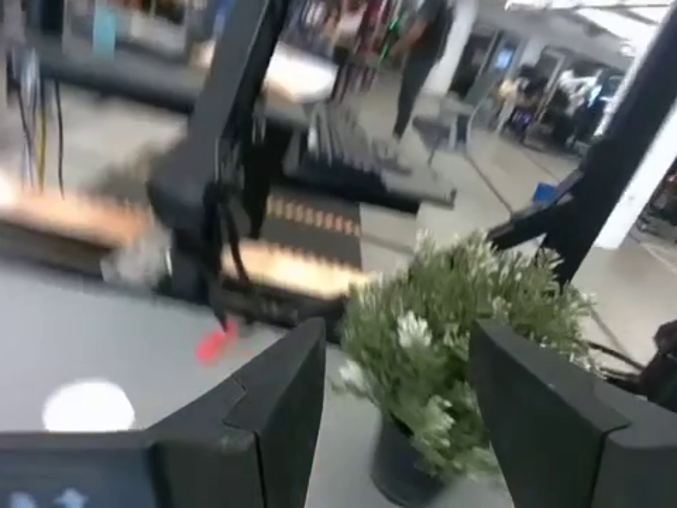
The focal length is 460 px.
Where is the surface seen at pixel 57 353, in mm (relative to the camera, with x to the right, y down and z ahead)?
(-237, 84, 392)

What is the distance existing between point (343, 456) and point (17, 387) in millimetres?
259

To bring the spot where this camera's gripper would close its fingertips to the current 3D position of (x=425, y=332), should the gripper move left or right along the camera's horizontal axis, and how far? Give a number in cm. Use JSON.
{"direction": "right", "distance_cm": 3.9}

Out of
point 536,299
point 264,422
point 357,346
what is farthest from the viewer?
point 357,346

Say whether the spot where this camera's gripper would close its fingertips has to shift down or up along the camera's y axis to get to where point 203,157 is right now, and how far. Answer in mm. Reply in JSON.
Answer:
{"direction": "up", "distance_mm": 110}

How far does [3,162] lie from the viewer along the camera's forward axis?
2234 mm

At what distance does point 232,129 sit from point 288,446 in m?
0.401

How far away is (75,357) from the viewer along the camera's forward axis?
39.5cm

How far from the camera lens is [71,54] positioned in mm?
712

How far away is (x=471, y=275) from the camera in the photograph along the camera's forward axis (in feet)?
0.943

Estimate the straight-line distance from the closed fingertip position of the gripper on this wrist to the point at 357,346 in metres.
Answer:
0.216

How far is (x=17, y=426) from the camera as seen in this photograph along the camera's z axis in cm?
32.9

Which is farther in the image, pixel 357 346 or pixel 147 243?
pixel 147 243

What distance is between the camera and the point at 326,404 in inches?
16.72

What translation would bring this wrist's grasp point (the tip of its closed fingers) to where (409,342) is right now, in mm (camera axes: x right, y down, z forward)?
(29, 34, 169)

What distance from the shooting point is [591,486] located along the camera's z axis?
0.192 feet

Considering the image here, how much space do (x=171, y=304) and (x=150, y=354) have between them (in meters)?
0.077

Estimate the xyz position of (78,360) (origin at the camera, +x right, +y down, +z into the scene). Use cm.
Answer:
(-22.0, 9.0, 39.3)

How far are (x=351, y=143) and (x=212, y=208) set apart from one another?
59.5 centimetres

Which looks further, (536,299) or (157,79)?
(157,79)

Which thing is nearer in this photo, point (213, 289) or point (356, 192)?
point (213, 289)

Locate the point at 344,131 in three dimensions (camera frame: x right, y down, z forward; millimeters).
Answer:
(15, -277, 1042)

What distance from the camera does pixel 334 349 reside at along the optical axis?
0.496 meters

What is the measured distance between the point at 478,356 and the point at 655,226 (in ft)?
14.827

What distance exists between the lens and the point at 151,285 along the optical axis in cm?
49.3

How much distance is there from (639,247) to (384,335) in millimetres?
4289

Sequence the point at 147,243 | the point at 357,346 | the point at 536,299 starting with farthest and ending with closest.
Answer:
the point at 147,243 → the point at 357,346 → the point at 536,299
